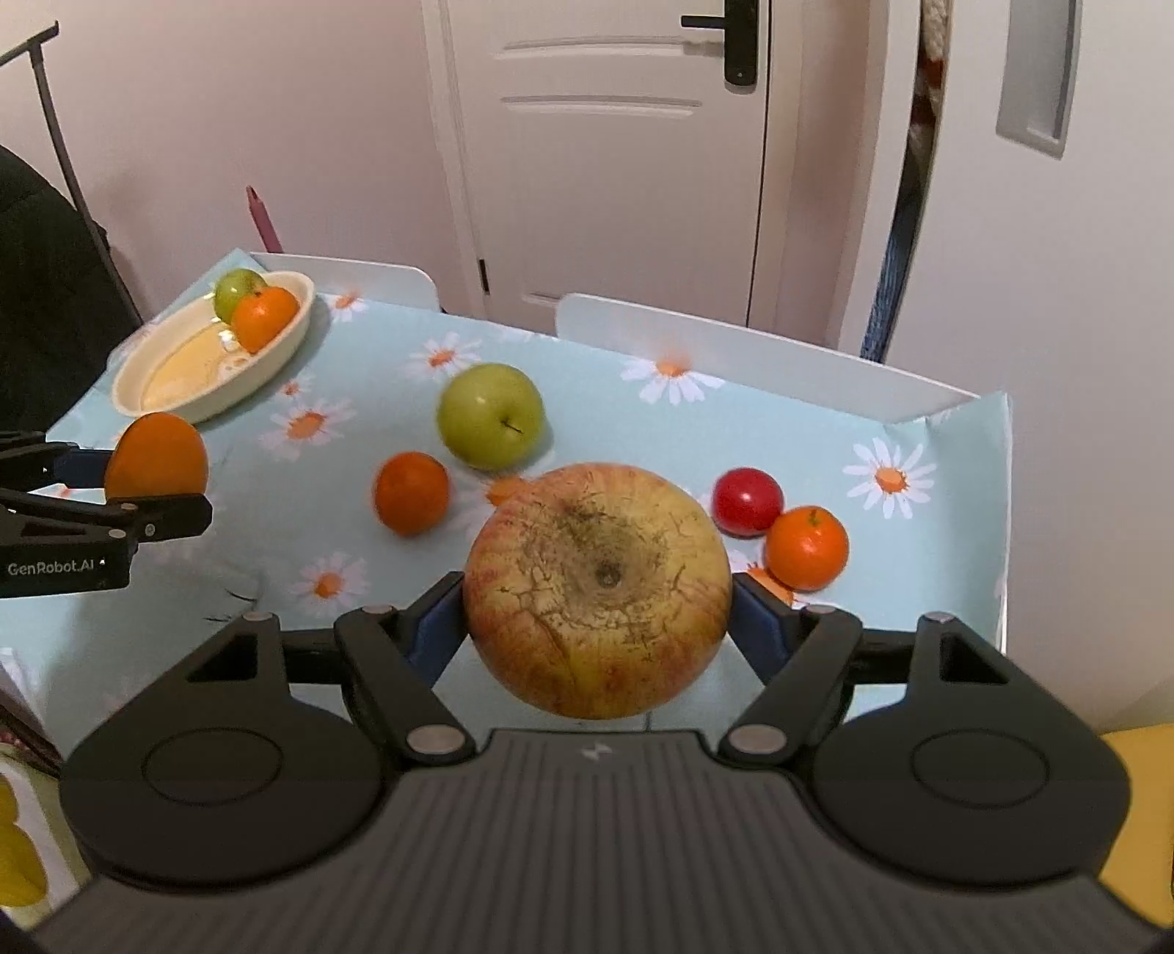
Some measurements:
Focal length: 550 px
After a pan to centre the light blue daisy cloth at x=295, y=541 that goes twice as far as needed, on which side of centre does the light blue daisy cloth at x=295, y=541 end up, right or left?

Right.

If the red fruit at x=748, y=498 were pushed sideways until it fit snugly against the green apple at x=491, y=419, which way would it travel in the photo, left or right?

Left.

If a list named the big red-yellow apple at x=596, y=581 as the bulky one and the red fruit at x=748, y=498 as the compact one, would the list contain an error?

No.

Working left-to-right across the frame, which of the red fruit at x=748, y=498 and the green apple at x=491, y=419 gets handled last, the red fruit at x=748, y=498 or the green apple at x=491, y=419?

The red fruit.

